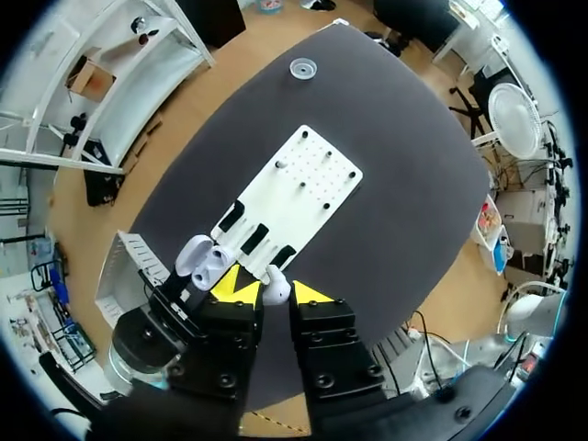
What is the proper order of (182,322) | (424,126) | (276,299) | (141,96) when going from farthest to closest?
1. (141,96)
2. (424,126)
3. (182,322)
4. (276,299)

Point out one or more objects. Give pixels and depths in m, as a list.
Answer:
- small white earbud [277, 294]: 0.102 m
- open case [207, 262]: 0.168 m

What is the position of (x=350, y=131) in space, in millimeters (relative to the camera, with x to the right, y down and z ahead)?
(141, -173, 363)

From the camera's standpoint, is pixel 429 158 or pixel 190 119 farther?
pixel 190 119

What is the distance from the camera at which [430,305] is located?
100.5 centimetres

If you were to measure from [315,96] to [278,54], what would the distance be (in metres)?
1.178

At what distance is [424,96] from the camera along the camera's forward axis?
0.341 meters

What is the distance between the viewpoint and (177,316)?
178 mm

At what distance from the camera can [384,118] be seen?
0.355 meters

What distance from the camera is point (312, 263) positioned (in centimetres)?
37.8

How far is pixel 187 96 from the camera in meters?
1.152

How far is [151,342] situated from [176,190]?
337 mm

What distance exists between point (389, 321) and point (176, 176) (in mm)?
613

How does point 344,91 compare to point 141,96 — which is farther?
point 141,96

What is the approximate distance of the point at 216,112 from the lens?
38.1 cm

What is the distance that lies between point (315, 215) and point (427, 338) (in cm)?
56.1

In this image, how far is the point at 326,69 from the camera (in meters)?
0.357

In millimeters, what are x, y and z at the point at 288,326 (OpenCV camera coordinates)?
(14, 253, 386)
